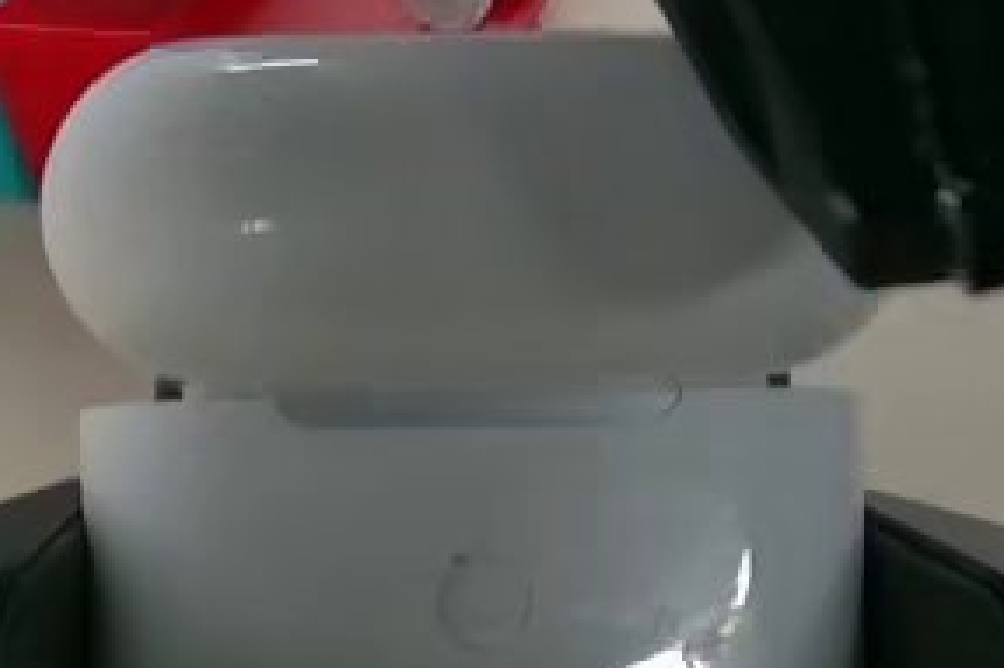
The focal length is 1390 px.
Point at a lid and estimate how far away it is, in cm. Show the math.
Pixel: (411, 194)
Edges: (453, 37), (460, 390)
Size in the image = sqrt((460 - 453)**2 + (390 - 37)**2) = 353 px
Physical size ~ 2.1 cm
Distance from the camera = focal length * physical size / size in the image = 1390 * 2.1 / 353 = 8.3 cm
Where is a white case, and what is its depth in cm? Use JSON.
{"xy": [460, 617], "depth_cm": 8.4}
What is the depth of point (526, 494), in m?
0.085
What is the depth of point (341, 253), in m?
0.081
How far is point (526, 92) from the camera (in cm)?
8.2
